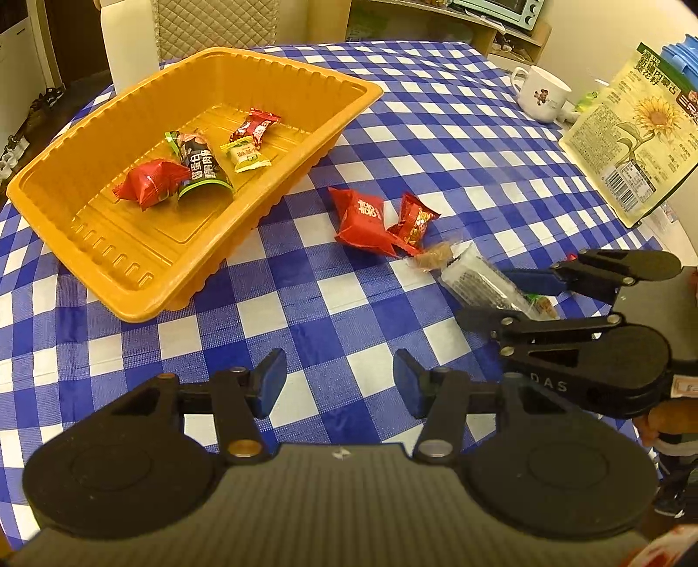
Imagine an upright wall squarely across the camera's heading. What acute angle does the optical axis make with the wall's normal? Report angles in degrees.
58°

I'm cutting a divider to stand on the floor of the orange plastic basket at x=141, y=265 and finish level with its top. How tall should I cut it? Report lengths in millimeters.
66 mm

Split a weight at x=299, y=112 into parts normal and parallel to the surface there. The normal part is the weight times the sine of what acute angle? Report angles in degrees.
17°

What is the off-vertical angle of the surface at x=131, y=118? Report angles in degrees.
16°

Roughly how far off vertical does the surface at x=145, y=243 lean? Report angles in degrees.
88°

